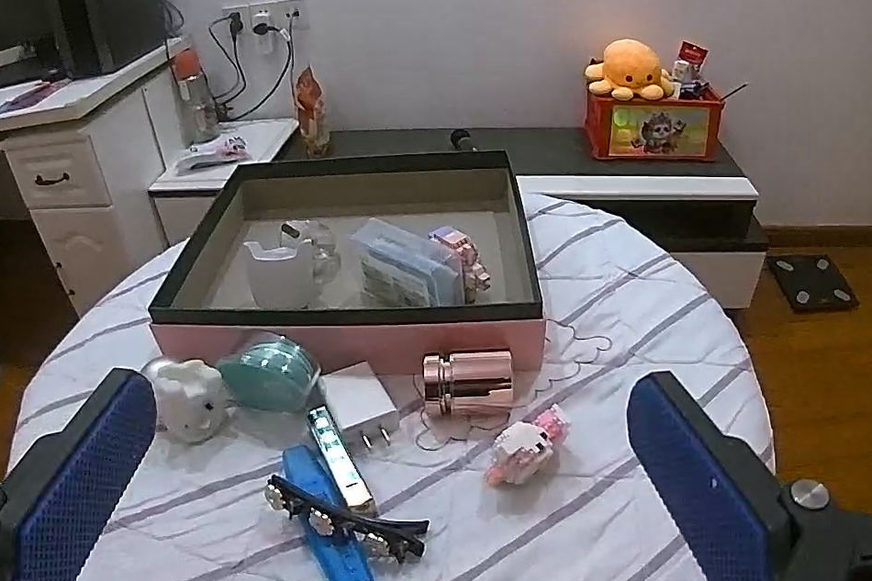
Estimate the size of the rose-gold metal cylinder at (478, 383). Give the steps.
Real size ≈ 5.3 cm
Edge pixels: (423, 385), (511, 382)
Apparent size = √((511 − 423)² + (385 − 382)²) = 88 px
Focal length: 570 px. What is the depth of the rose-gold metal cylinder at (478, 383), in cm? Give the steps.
Distance = focal length × real size / apparent size = 570 × 5.3 / 88 = 34.3 cm
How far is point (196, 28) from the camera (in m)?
1.486
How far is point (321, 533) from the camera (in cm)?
26.6
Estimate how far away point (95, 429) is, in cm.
8.3
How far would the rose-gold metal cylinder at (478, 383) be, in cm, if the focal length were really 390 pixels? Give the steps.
Distance = focal length × real size / apparent size = 390 × 5.3 / 88 = 23.5 cm
